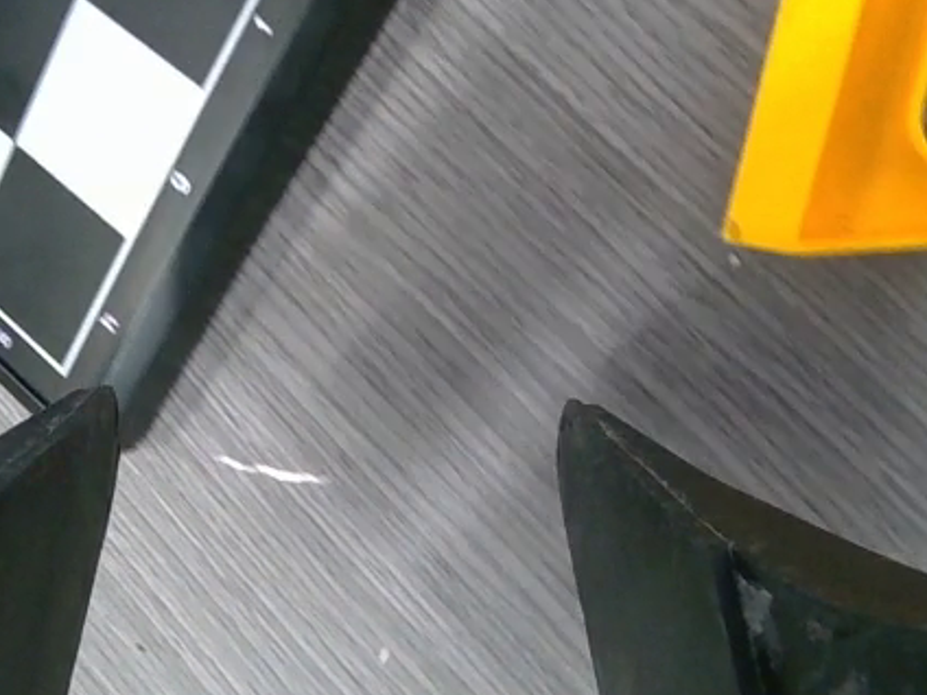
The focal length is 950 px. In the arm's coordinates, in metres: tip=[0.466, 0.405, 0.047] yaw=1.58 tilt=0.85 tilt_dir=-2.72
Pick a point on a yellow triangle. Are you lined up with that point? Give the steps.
Yellow triangle: at (904, 68)
Where the gripper would land, going straight down: (392, 387)
Error right in the picture ≈ 0.076 m
Error up in the picture ≈ 0.051 m
Picture right, in the arm's axes = (cos(yaw), sin(yaw)) = (cos(1.58), sin(1.58)) = (-0.009, 1.000)
Picture up, in the arm's axes = (-sin(yaw), cos(yaw)) = (-1.000, -0.009)
Move = error right × picture right + error up × picture up = 0.076 × (-0.009, 1.000) + 0.051 × (-1.000, -0.009) = (-0.052, 0.076) m
Goal = tip + move = (0.466, 0.405) + (-0.052, 0.076) = (0.414, 0.481) m
Distance to move = √((-0.052)² + 0.076²) = 0.092 m
Lined up (within 0.02 m)? 0.092 ≥ 0.02, so no
